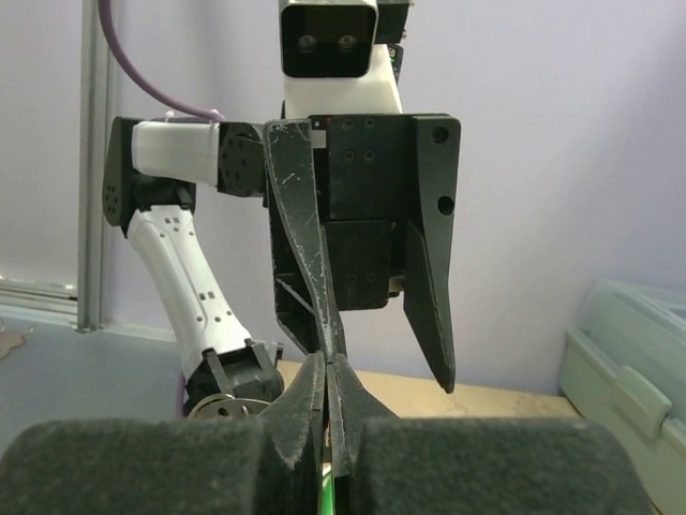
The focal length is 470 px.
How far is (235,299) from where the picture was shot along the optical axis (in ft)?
2.506

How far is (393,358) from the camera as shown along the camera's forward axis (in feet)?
2.589

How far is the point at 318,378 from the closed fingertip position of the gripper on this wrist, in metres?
0.031

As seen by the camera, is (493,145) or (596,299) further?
(596,299)

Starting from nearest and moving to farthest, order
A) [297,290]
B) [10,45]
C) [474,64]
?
[297,290] < [474,64] < [10,45]

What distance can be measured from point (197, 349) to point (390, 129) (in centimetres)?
31.6

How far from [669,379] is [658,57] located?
0.456 metres

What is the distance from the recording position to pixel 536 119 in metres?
0.703

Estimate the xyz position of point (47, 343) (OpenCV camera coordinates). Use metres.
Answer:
(-0.431, 0.126, 0.662)

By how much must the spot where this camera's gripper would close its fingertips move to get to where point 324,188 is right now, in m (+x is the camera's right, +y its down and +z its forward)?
(-0.004, -0.062, 0.080)

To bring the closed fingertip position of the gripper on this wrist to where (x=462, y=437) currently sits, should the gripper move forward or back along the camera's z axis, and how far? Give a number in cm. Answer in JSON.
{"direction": "back", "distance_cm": 11.4}

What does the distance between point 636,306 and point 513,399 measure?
235 mm

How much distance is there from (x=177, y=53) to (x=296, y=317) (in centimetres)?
56.7

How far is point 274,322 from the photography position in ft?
2.540

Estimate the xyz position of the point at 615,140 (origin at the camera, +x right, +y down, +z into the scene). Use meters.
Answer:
(0.416, -0.179, 0.716)

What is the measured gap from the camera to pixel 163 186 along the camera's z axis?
0.520 m

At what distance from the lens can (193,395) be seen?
439 mm

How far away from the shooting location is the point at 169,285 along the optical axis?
1.583ft

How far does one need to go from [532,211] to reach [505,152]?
0.106 meters

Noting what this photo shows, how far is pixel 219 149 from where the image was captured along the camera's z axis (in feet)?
1.230

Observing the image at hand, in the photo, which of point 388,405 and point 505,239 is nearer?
point 388,405

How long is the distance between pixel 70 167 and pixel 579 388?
3.027 feet

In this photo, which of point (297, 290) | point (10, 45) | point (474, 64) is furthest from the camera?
point (10, 45)

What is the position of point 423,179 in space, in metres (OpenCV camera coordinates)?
(0.036, -0.035, 0.210)

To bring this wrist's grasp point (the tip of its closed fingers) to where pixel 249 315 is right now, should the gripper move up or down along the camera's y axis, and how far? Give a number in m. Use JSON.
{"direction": "down", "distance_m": 0.069}

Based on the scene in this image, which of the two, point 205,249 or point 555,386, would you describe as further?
point 555,386

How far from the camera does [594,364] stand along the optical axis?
2.345 feet
